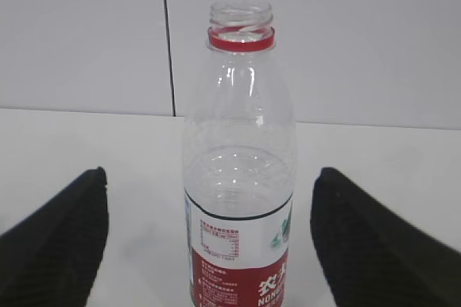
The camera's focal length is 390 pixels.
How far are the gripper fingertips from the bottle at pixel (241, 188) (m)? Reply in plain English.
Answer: From the end effector fingertips to the bottle at pixel (241, 188) it is 0.076 m.
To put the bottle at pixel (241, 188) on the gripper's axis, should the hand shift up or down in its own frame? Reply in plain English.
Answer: In the end effector's frame, pointing straight at the bottle at pixel (241, 188) requires the gripper to move down.
